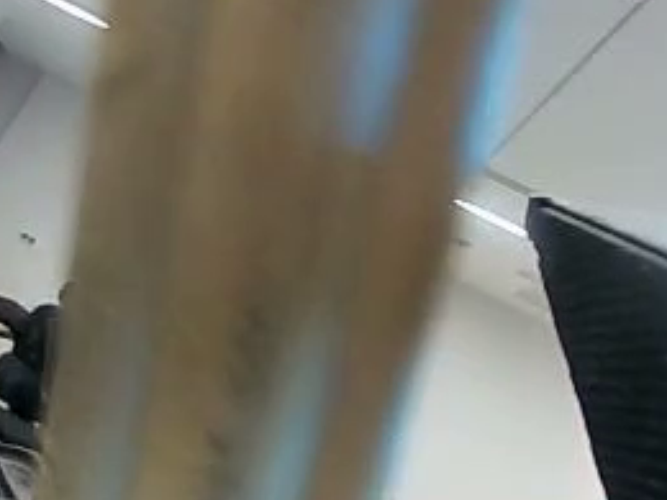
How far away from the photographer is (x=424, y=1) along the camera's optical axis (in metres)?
0.064

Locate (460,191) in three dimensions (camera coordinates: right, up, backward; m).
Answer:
(0.012, 0.006, -0.074)

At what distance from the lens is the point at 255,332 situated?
76 mm

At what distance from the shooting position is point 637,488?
0.081m

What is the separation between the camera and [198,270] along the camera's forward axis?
0.240ft

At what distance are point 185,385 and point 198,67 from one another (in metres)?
0.032

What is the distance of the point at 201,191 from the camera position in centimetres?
7.0

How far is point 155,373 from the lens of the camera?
0.078 metres

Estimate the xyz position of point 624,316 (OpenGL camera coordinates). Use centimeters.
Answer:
(2.8, -0.6, -8.2)

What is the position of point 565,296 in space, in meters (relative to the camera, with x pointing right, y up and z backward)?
(0.026, -0.005, -0.095)

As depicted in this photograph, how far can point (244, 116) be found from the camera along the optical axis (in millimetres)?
67

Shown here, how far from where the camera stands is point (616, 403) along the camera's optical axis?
3.33 inches

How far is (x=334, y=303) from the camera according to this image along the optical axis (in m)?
0.076
